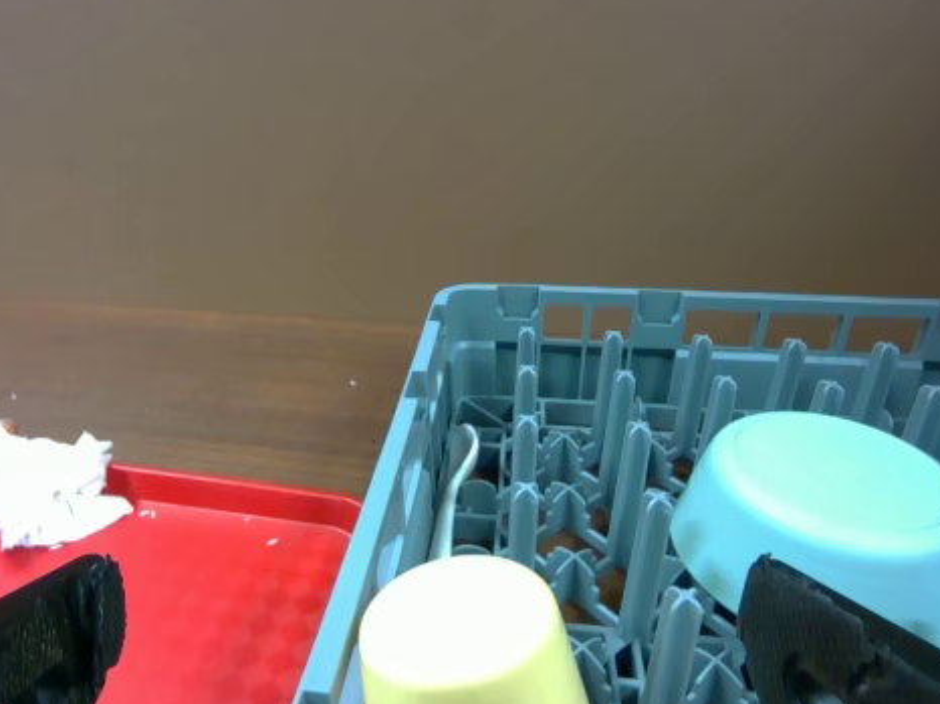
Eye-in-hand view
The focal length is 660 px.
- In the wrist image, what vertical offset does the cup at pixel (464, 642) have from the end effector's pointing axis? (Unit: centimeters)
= down by 6.9
